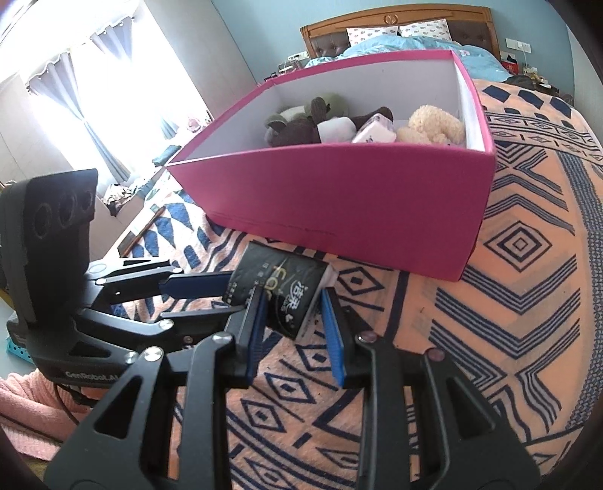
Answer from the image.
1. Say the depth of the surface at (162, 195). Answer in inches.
19.3
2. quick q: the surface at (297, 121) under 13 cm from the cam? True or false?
False.
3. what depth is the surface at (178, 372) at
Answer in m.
0.062
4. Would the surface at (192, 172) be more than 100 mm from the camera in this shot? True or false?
True.
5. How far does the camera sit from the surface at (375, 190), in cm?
11.1
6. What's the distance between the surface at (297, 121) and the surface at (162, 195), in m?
0.394
